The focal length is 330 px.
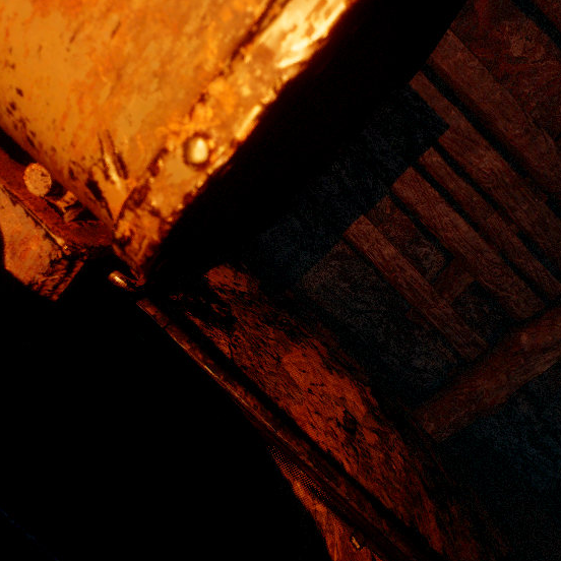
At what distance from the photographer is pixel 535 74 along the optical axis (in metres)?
2.45

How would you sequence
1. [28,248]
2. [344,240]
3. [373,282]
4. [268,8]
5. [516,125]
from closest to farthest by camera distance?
1. [268,8]
2. [28,248]
3. [516,125]
4. [344,240]
5. [373,282]

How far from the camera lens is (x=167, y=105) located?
31 cm

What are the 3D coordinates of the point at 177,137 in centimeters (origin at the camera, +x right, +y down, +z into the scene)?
(-10, -13, 30)

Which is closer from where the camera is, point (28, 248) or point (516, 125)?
point (28, 248)

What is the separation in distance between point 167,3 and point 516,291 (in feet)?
10.2

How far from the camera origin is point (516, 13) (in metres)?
2.40

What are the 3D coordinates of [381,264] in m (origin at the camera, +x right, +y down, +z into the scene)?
(0.87, -0.14, 2.74)

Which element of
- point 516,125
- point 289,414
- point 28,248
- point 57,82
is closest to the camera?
point 57,82

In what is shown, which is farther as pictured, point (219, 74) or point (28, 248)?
point (28, 248)

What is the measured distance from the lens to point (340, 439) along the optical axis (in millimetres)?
1756

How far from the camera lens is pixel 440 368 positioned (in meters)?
3.55

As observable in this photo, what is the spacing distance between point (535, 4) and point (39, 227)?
3.23 m

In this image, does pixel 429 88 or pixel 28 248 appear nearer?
pixel 28 248

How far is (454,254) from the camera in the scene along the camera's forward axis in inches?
104

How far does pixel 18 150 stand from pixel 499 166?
113 inches

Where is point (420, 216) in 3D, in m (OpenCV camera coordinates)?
(1.15, -0.52, 2.61)

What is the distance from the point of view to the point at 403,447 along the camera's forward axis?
207 cm

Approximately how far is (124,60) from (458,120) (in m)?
2.74

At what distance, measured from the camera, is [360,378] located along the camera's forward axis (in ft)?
8.19

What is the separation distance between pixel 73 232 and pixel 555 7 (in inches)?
127

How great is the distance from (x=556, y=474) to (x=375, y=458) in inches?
124

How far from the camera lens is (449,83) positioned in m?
2.33
